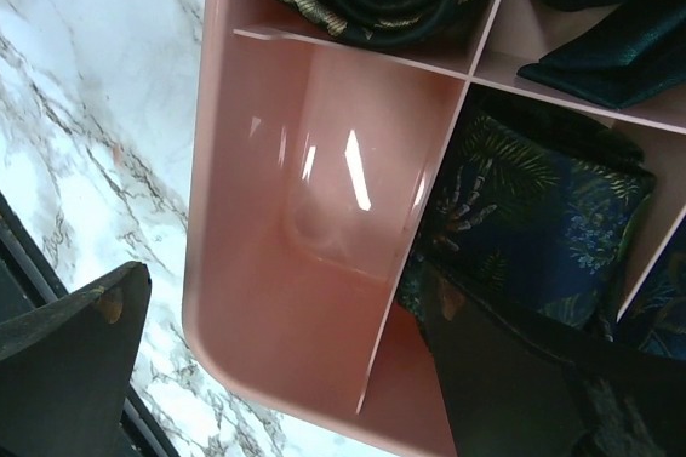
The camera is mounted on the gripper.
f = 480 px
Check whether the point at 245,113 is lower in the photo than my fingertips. No.
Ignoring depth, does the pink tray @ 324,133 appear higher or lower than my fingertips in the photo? Higher.
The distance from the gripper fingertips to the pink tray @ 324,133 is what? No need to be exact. 3 inches.
